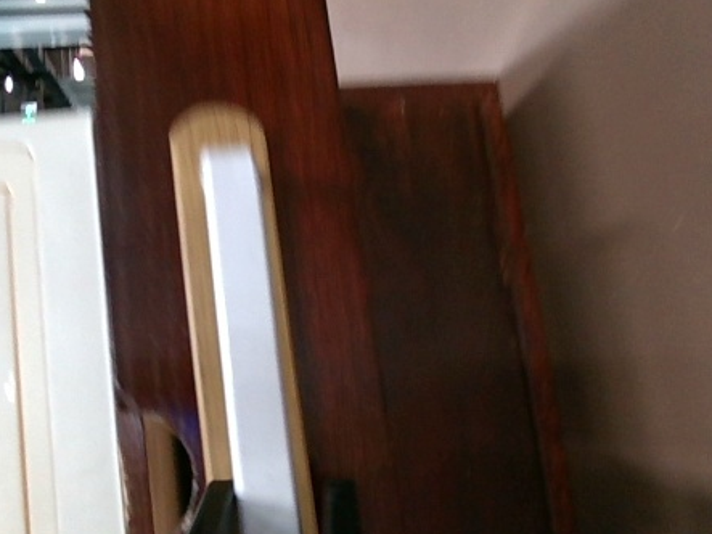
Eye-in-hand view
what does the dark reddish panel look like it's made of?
wood
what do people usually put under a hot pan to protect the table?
a trivet
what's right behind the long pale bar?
a tan strip with a rounded top
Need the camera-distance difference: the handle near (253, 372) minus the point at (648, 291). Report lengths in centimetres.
-7.2 centimeters
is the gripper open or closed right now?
open
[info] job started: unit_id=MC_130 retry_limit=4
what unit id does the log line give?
the unit id in the log is MC_130.
